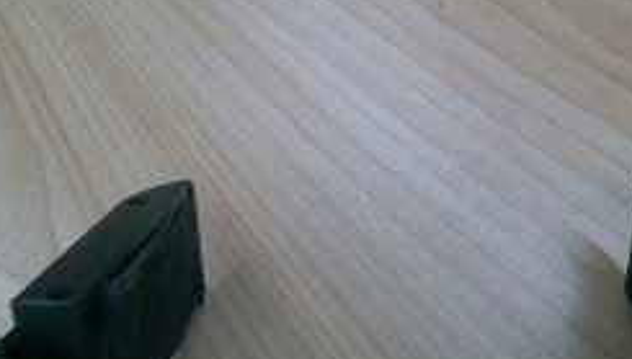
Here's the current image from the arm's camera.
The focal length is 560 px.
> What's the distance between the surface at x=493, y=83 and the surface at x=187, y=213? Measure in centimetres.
7.5cm.
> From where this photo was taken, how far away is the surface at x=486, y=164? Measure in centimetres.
11.4cm.
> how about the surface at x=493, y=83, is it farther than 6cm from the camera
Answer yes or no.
Yes.
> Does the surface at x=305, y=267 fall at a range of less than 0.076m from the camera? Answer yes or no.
No.
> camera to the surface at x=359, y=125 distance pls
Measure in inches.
4.7in.
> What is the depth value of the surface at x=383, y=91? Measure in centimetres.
12.4cm.
